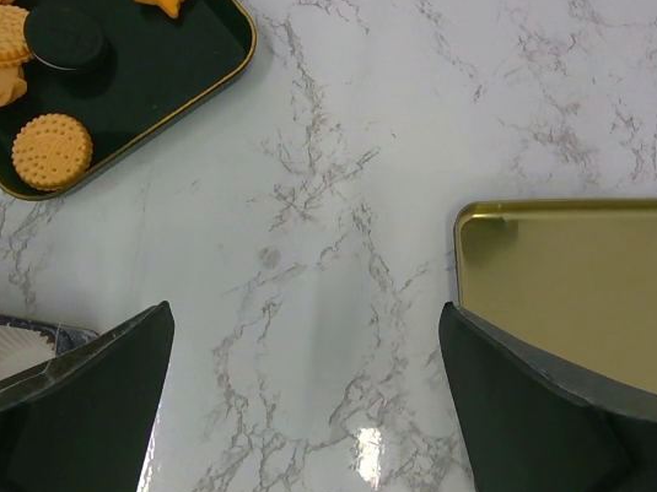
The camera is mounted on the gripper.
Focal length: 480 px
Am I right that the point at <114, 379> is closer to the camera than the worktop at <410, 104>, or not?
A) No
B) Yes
B
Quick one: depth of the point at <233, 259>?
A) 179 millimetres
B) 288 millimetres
B
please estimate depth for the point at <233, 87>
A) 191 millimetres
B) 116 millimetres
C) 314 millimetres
C
